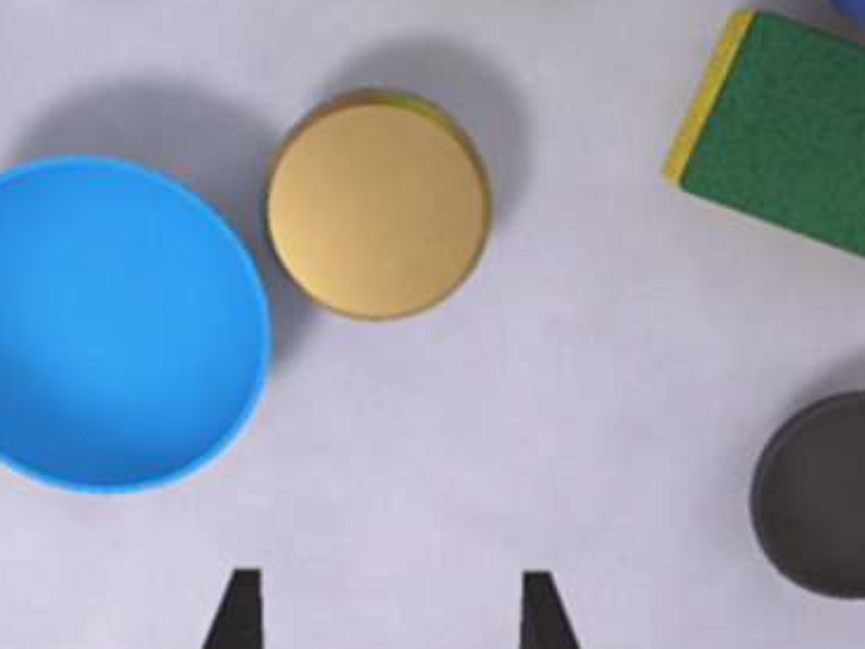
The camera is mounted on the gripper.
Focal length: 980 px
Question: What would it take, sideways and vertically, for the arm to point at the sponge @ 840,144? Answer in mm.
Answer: 158mm right, 55mm up

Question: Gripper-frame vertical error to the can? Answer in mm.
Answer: 33mm up

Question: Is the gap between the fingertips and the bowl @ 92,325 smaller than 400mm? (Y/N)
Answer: Y

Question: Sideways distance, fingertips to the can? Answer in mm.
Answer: 6mm left

